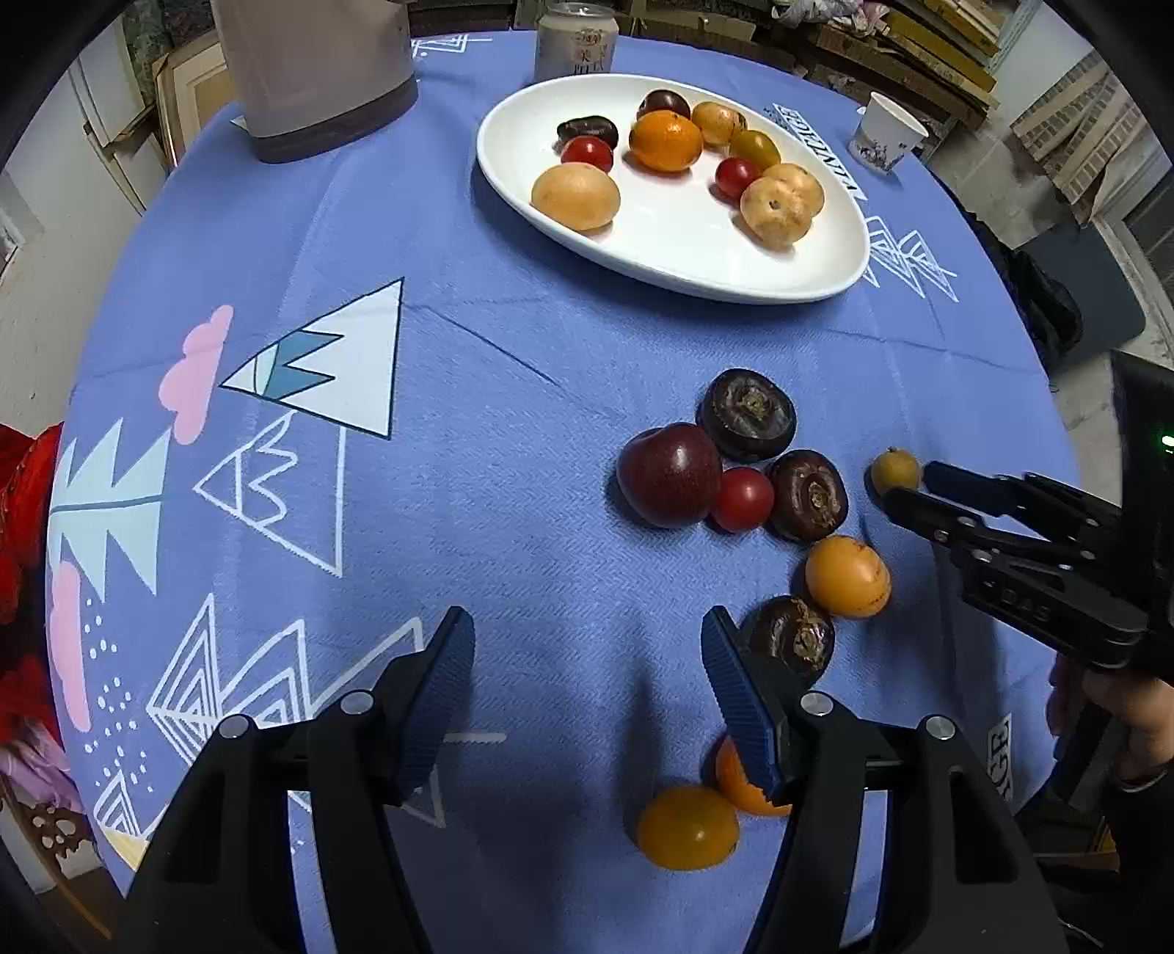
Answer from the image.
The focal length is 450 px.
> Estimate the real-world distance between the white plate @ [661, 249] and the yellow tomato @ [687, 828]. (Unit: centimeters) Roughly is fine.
27 cm
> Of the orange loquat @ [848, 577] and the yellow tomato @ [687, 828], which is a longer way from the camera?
the orange loquat
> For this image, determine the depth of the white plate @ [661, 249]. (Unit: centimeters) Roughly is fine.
22 cm
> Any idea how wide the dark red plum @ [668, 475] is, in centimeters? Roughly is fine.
4 cm
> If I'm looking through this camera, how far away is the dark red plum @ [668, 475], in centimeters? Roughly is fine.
16 cm
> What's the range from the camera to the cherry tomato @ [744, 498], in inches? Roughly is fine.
7 in
